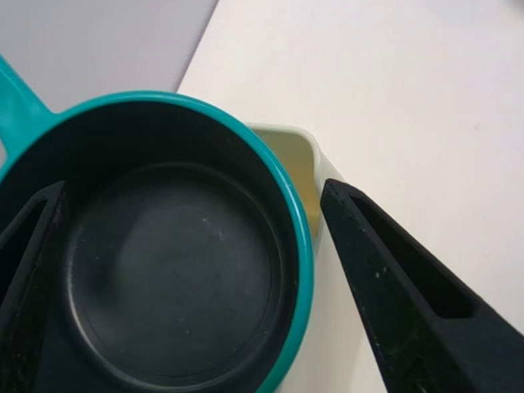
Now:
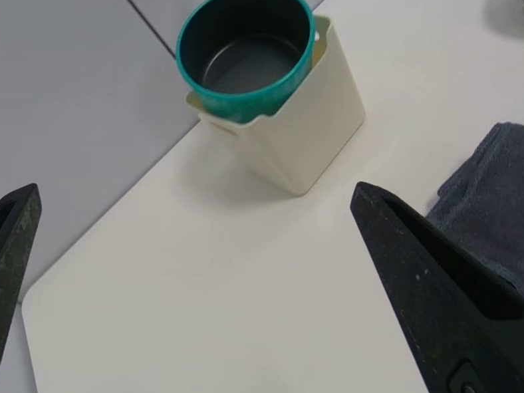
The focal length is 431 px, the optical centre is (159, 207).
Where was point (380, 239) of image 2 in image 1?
on the gripper
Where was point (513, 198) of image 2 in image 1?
out of view
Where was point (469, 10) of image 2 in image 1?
[462, 1]
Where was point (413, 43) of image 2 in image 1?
[393, 77]
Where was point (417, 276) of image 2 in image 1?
on the gripper
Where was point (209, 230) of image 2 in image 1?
out of view
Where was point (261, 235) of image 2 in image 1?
out of view
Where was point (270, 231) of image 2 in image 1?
out of view
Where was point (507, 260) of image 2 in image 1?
out of view
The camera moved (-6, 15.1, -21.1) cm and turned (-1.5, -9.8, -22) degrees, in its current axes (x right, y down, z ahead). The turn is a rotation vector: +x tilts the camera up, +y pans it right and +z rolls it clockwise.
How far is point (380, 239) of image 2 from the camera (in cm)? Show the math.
Same point in image 1: it moves with the camera, so can't triangulate
Estimated depth: about 10.8 cm
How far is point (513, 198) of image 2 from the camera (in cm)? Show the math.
Same point in image 1: out of view, so can't triangulate
Estimated depth: about 27.5 cm
